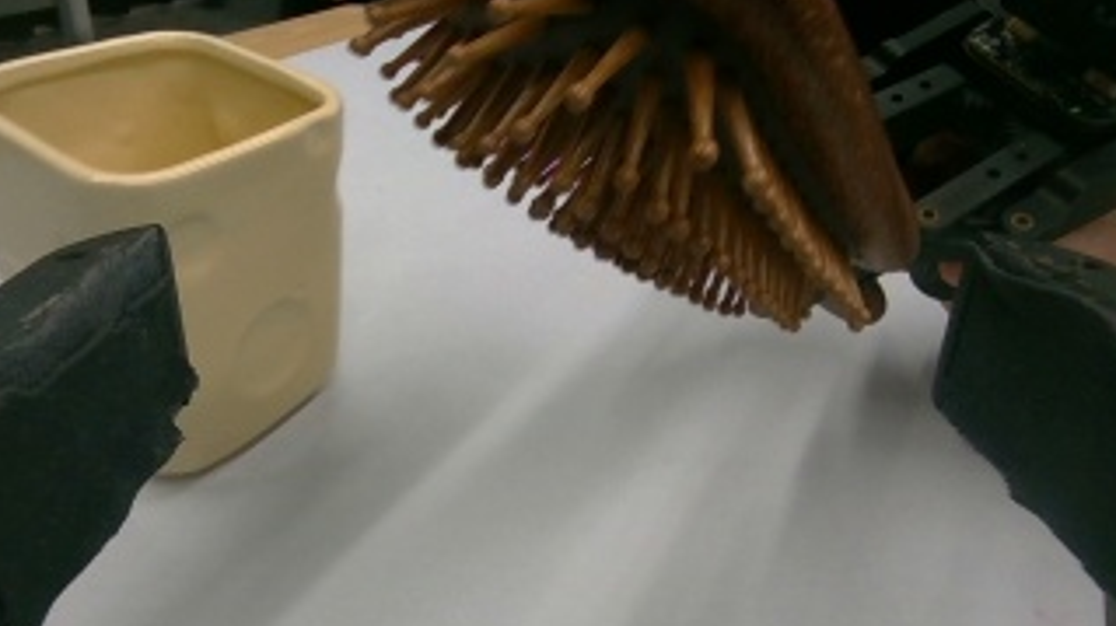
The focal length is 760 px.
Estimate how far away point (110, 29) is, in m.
2.076
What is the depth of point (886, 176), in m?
0.138
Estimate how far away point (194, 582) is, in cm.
21.2
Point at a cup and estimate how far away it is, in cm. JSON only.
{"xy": [138, 131], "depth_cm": 24.9}
